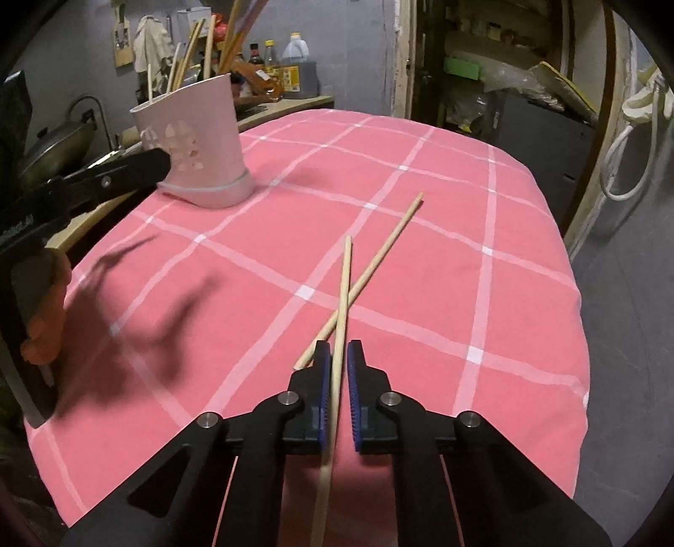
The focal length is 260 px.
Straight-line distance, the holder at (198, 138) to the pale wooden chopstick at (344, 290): 7.4 inches.
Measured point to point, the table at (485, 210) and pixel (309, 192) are 6.9 inches apart.
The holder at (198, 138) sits 7.3 inches from the camera.
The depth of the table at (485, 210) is 8.7 inches.
